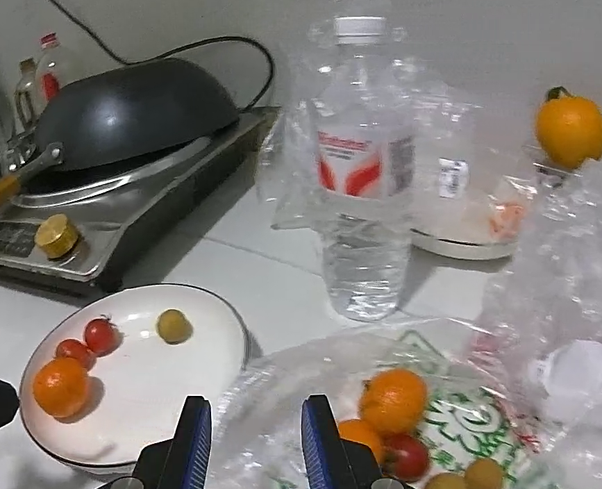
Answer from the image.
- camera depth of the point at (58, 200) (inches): 16
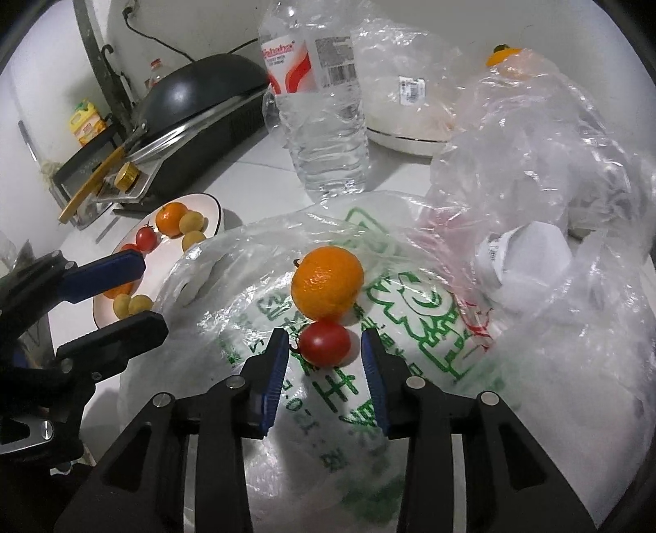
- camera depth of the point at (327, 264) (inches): 5
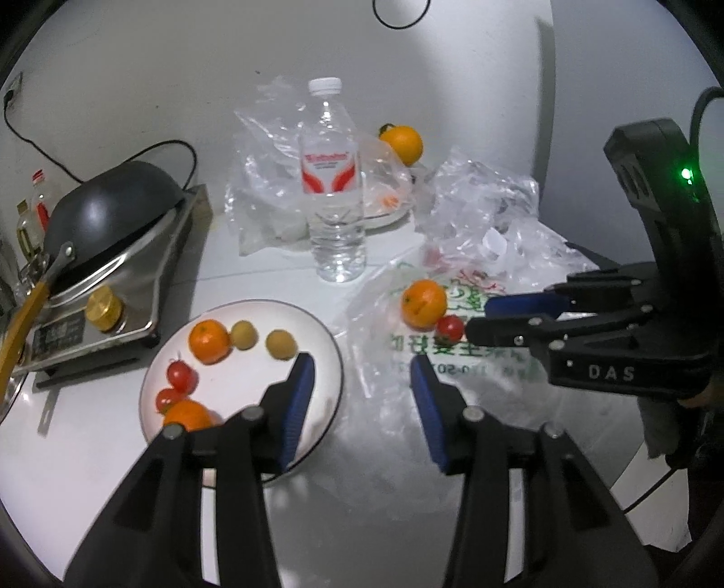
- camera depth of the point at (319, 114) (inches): 9
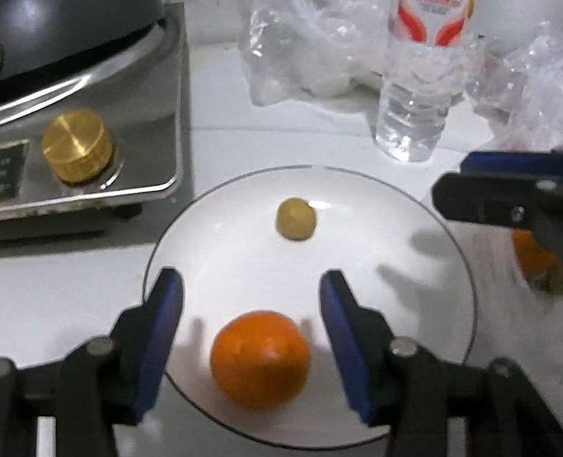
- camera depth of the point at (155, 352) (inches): 3
